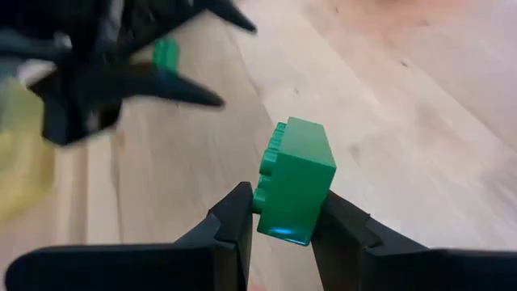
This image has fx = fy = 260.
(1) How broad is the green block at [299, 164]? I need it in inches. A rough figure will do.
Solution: ~1 inch
